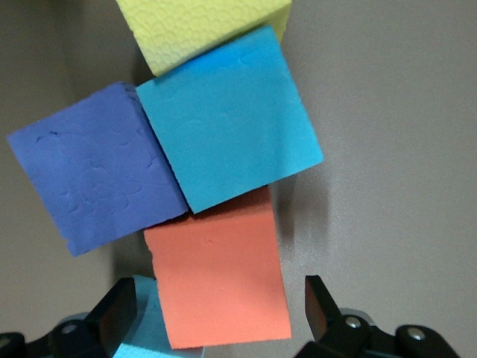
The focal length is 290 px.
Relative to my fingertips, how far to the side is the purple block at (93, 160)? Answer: Left by 0.053 metres
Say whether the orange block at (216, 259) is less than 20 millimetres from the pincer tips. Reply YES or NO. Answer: NO
